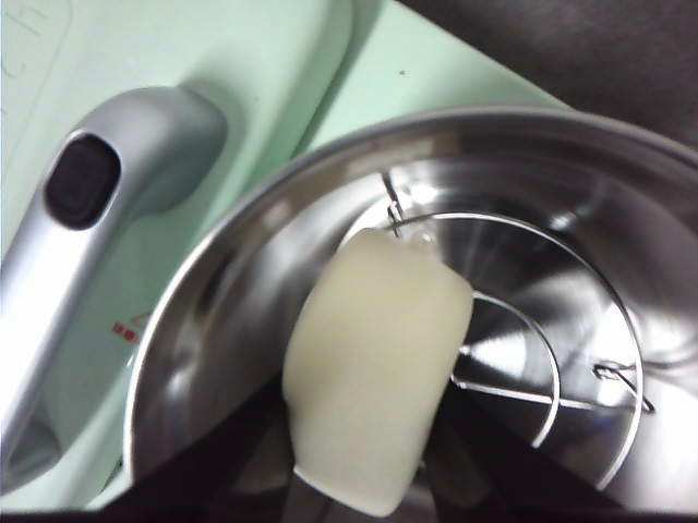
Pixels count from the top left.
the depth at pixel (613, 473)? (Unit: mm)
The distance between the lens and pixel (613, 473) is 165 mm.
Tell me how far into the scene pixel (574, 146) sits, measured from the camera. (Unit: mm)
Seen from the camera, pixel (574, 146) lies at a depth of 98 mm.
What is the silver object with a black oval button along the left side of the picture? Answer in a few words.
A handle, probably of a lid or appliance
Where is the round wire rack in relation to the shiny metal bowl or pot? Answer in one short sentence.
The wire rack is inside the metal bowl or pot.
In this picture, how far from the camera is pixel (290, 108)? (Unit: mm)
From the viewpoint of this photo, pixel (290, 108) is 156 mm away.
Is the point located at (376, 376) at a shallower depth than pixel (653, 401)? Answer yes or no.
yes
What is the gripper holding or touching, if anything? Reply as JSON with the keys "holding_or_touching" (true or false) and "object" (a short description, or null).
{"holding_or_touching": true, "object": "smooth cream-coloured piece that looks like food"}
